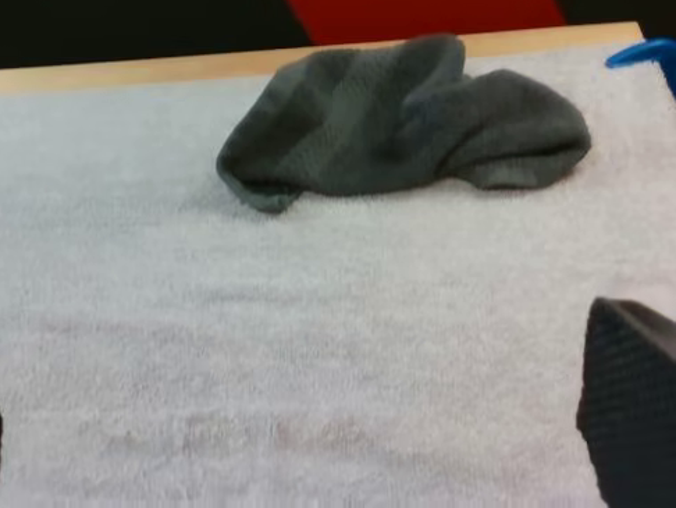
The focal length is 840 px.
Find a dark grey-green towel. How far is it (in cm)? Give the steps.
Location: (347, 121)
Opposite edges: (229, 136), (570, 103)
Apparent size = sqrt((570 - 229)^2 + (136 - 103)^2) = 343 px
Actual size ≈ 22.7 cm
Distance from the camera = focal length * actual size / apparent size = 840 * 22.7 / 343 = 55.6 cm
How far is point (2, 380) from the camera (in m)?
0.500
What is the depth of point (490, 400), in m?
0.430
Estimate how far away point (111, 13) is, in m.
0.991
